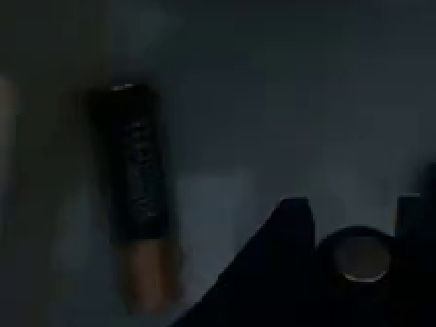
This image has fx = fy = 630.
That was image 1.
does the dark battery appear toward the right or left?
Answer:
left
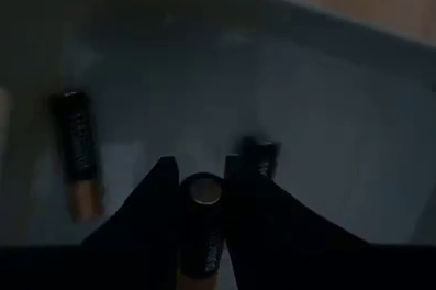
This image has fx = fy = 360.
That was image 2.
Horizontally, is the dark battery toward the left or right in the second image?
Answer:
left
